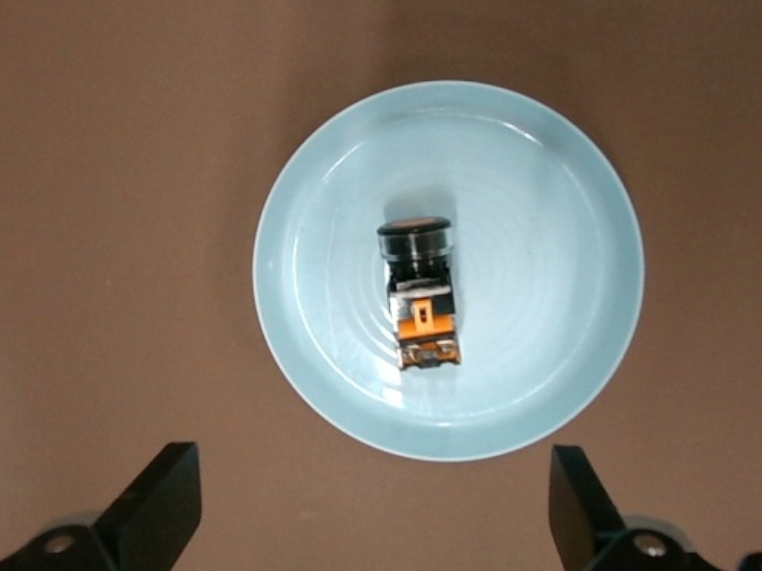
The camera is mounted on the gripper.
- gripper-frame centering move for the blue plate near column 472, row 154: 1 inch right; 4 inches up
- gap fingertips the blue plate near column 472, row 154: 7 inches
